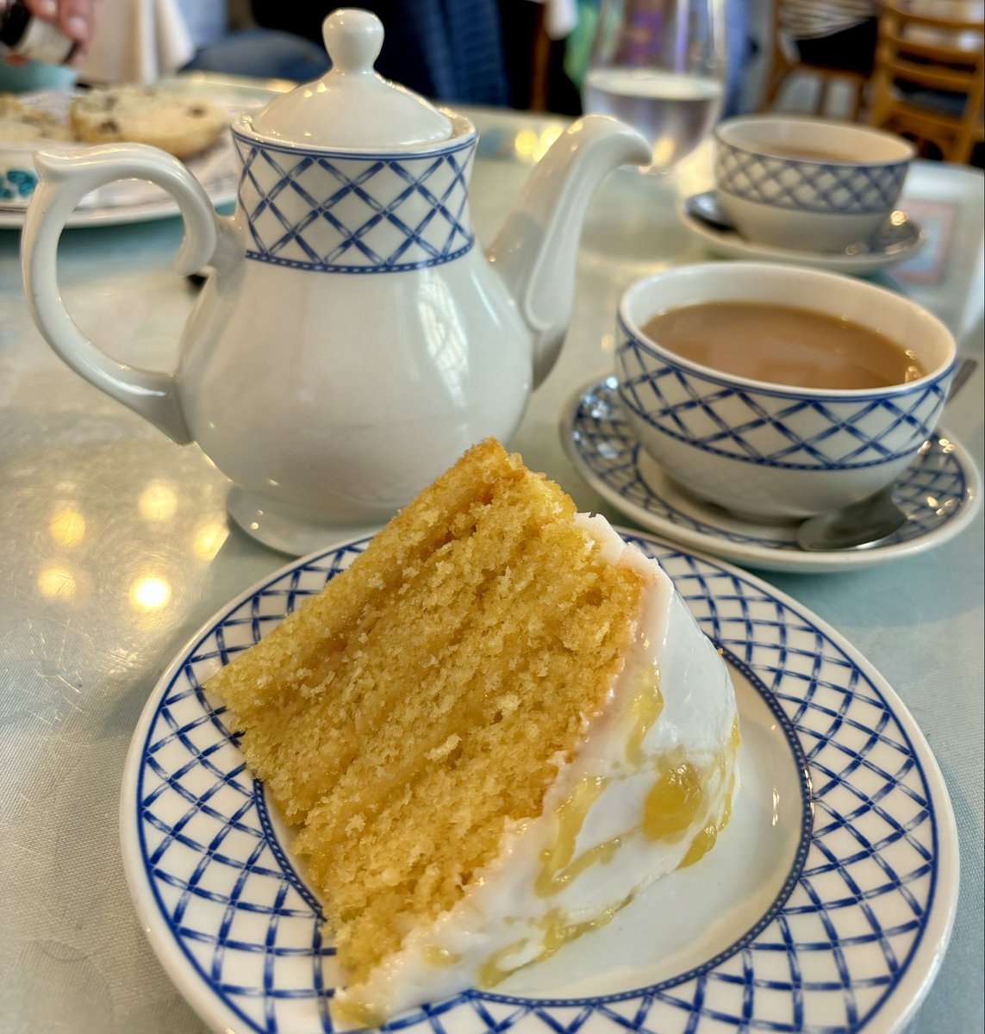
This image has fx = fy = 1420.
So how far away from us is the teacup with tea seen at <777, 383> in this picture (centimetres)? 48.1 centimetres, roughly.
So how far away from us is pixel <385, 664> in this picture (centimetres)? 39.9 centimetres, roughly.
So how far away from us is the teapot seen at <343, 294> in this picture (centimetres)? 42.4 centimetres, roughly.
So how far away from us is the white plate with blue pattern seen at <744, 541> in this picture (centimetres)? 46.7 centimetres, roughly.
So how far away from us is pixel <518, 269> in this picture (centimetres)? 47.1 centimetres, roughly.
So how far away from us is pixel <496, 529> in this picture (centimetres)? 39.9 centimetres, roughly.
